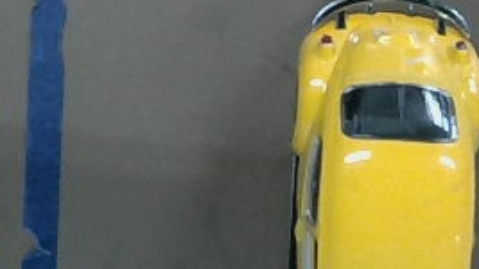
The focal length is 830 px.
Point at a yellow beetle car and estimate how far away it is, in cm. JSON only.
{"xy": [391, 78], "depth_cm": 19.9}
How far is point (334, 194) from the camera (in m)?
0.191
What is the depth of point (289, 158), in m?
0.231
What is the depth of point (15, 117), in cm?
23.2
